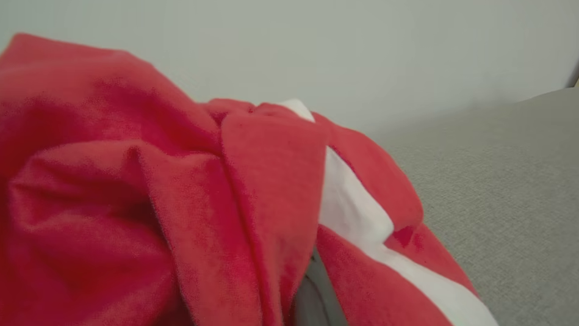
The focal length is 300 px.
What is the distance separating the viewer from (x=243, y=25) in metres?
0.327

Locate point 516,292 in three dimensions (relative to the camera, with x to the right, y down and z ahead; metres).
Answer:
(0.107, 0.061, 0.134)

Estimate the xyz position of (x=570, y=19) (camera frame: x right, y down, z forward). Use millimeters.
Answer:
(599, -307, 646)

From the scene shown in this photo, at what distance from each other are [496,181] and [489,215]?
49 mm

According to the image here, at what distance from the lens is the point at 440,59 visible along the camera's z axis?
0.503 m

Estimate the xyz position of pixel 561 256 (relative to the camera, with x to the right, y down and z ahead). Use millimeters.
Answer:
(146, 49, 153)

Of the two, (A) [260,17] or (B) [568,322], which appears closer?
(B) [568,322]

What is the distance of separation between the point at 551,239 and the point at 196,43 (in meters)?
0.329

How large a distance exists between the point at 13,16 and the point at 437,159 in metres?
0.365

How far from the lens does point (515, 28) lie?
56.4cm

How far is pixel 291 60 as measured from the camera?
37.3cm

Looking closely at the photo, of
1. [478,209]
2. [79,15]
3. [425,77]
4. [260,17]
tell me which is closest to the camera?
[478,209]

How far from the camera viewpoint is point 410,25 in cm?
44.0

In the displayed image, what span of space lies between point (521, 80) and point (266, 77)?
61.2cm

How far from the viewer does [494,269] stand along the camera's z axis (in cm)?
14.6

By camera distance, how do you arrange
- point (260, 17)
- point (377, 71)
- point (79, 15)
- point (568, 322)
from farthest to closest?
point (377, 71) → point (260, 17) → point (79, 15) → point (568, 322)

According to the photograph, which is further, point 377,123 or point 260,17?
point 377,123

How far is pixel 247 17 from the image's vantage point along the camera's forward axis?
0.325 m

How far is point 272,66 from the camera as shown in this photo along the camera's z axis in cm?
36.5

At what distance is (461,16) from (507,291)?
47.5 cm

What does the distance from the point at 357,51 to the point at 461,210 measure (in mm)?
289

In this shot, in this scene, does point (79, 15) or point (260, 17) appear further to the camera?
point (260, 17)

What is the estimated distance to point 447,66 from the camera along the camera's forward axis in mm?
519
